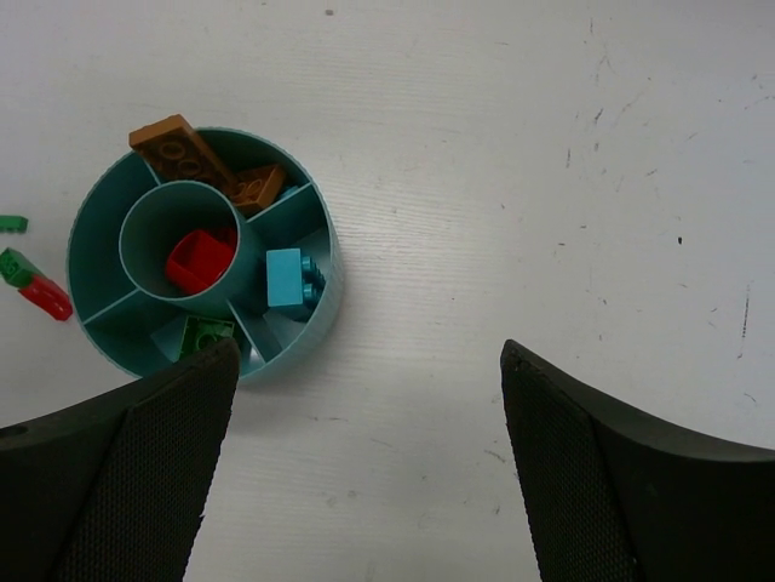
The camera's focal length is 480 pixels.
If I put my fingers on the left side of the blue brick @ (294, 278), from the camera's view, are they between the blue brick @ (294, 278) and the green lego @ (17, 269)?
Yes.
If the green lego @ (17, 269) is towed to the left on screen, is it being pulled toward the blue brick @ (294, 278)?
No.
